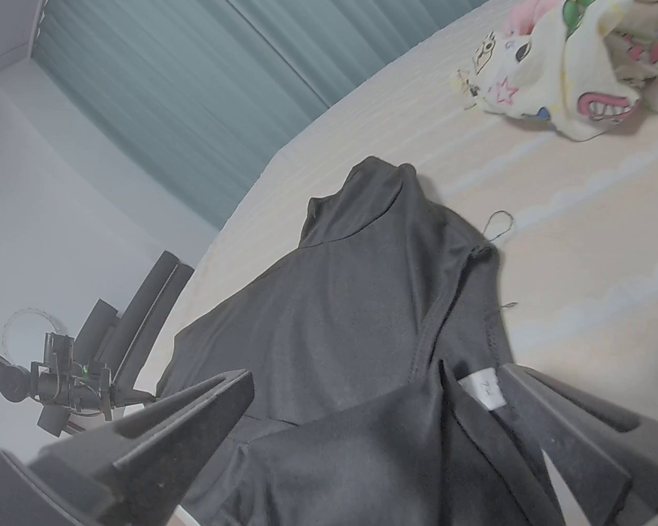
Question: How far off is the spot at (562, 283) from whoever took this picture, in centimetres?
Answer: 11.3cm.

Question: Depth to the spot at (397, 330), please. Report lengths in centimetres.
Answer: 17.6cm.

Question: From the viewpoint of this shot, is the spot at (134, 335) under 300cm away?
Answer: Yes.

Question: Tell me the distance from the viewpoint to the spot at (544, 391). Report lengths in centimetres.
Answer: 6.2cm.

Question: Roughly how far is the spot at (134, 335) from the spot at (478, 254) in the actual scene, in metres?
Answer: 2.203m.

